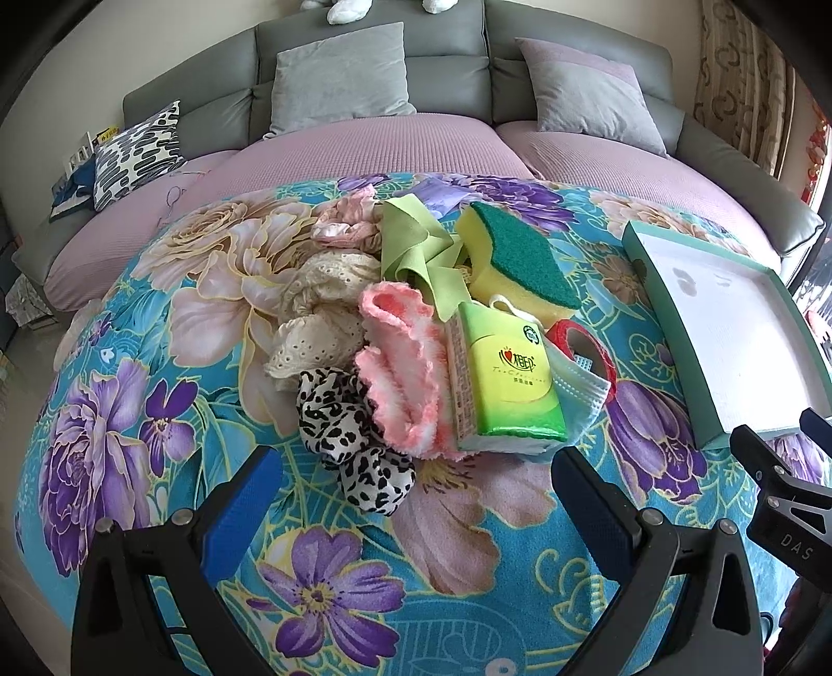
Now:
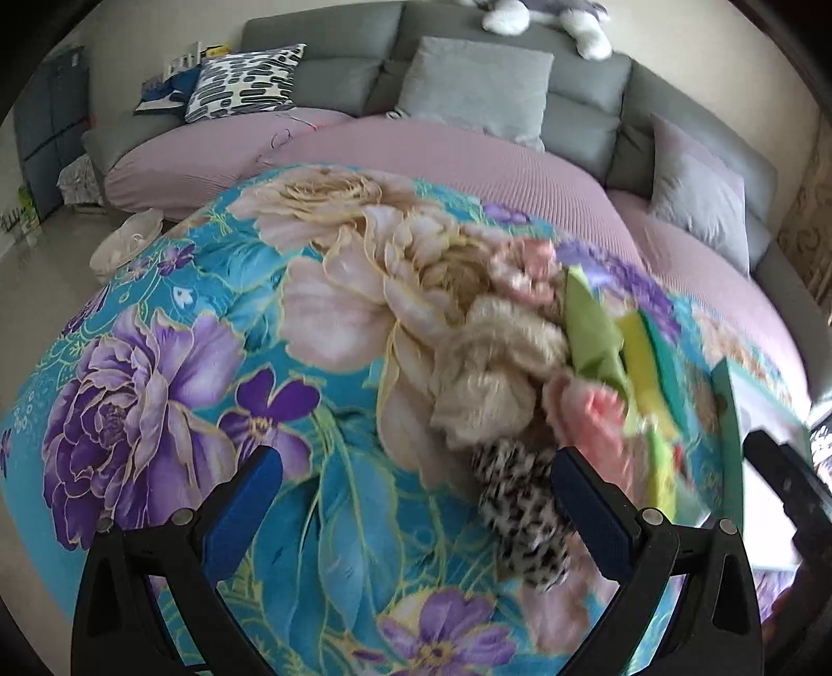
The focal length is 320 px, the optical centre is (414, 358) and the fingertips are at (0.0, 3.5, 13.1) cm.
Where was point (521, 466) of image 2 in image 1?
[324, 385]
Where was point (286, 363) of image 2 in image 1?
[175, 372]
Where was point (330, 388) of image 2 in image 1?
[204, 379]
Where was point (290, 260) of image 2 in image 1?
[173, 295]
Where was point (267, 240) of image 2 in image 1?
[157, 286]
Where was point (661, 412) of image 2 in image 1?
[509, 288]
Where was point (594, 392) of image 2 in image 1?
[372, 289]
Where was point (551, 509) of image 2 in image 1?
[352, 419]
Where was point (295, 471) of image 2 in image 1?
[185, 451]
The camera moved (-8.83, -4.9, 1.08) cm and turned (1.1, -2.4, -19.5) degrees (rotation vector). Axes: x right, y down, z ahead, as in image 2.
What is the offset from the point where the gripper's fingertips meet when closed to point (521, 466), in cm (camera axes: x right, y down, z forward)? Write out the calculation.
Match in image 1: (324, 385)
Lens distortion: small
Corrected for the turn = (324, 385) rotated by (-1.1, 2.4, 19.5) degrees = (333, 362)
Disparity in x = 333 − 521 = -188 px
Pixels from centre = 333 − 414 = -81 px
Depth = (focal length × move right − pixels from centre × move ahead) ÷ disparity = (320 × (-8.83) − (-81) × 1.08) ÷ (-188) = (-2825.6 − (-87.48)) ÷ (-188) = -2738.12 ÷ (-188) = 14.6 cm
Right of the camera ≈ 5.3 cm
Down from the camera ≈ 5.4 cm
Offset = (right, down, depth) − fingertips = (5.3, 5.4, 14.6) − (0.0, 3.5, 13.1) = (5.3, 1.9, 1.5) cm
Would closing now pinch that exact spot? no
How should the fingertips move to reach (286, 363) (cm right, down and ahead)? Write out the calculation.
Match in image 1: (175, 372)
Lens distortion: too large to triangulate
Estimated depth ≈ 19.2 cm
Right of the camera ≈ -8.1 cm
Down from the camera ≈ 0.3 cm
Offset = (right, down, depth) − fingertips = (-8.1, 0.3, 19.2) − (0.0, 3.5, 13.1) = (-8.1, -3.2, 6.1) cm
Would closing now pinch that exact spot? no
